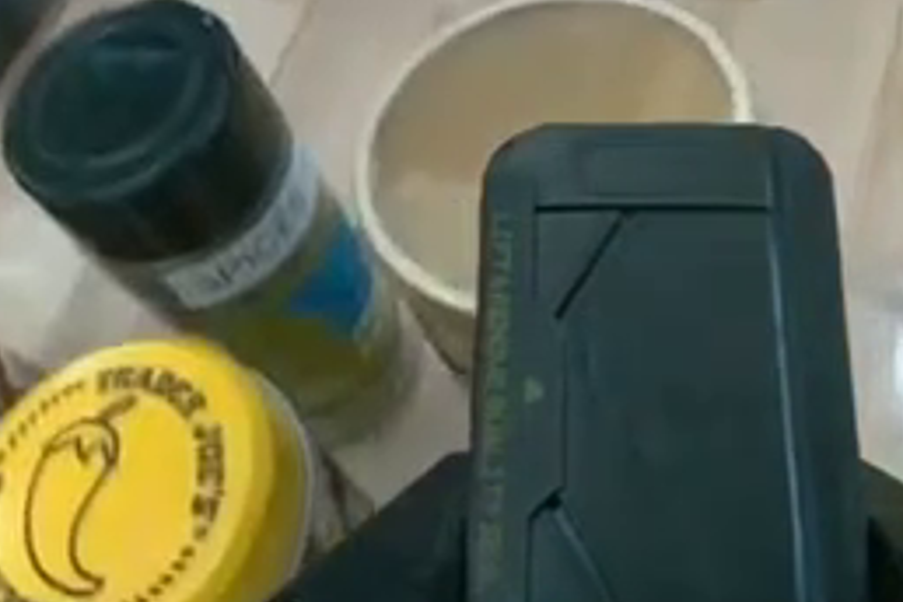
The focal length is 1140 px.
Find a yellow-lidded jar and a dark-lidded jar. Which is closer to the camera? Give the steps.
Yellow-lidded jar: pixel (127, 519), depth ~ 14.8 cm
Dark-lidded jar: pixel (211, 208), depth ~ 19.7 cm
Depths: 14.8 < 19.7
Closer to the camera: yellow-lidded jar
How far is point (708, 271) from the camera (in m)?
0.093
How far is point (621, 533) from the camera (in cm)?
8.3
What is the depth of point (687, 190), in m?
0.097
